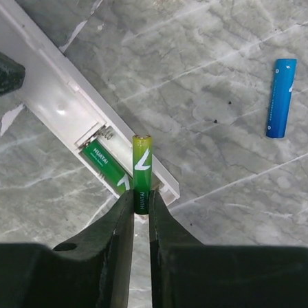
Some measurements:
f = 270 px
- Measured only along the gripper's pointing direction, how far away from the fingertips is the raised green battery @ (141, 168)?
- 0.6 cm
